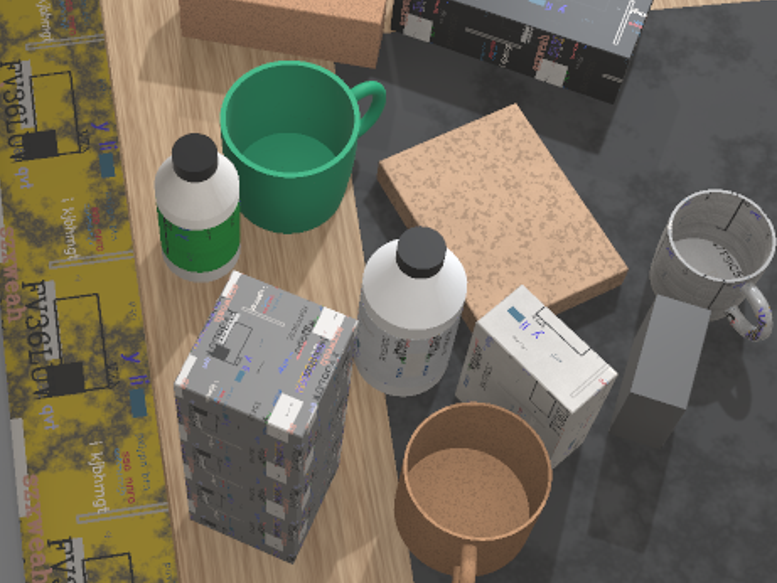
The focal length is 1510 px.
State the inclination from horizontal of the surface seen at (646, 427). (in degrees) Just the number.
90
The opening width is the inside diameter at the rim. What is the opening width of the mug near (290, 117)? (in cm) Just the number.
8.9
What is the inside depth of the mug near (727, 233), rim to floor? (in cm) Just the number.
6.0
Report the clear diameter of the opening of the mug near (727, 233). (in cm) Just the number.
6.8
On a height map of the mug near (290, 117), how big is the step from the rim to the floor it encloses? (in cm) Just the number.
7.8
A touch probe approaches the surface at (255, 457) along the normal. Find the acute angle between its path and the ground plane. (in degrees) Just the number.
0
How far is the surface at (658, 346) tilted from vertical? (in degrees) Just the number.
90
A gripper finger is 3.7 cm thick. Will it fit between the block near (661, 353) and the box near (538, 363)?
Nope.
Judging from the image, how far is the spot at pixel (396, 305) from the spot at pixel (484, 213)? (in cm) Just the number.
16.8
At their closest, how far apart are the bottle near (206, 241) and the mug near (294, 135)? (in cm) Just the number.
0.6
